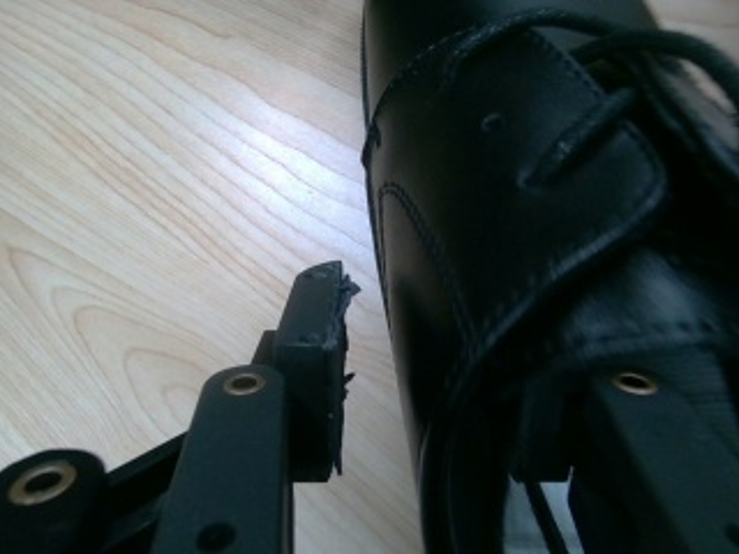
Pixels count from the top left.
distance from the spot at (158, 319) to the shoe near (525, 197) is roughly 14.8 cm
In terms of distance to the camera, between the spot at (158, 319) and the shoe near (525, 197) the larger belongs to the spot at (158, 319).
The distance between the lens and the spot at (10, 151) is 22.4 cm.
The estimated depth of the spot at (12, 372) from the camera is 19.1 cm.
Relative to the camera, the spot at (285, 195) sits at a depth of 19.1 cm.
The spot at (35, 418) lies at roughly 18.3 cm from the camera.
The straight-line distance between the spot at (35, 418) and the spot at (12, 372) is 2.2 cm.
